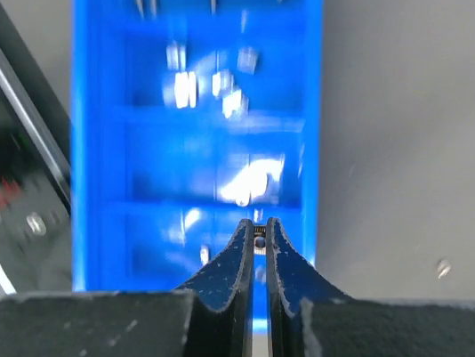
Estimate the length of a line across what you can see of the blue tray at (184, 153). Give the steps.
True span ≈ 19.8 cm
Edge pixels: (74, 125), (318, 125)
Apparent span = 318 − 74 = 244 px
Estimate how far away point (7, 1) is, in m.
0.369
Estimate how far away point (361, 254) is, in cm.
34.6
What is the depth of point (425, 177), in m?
0.336
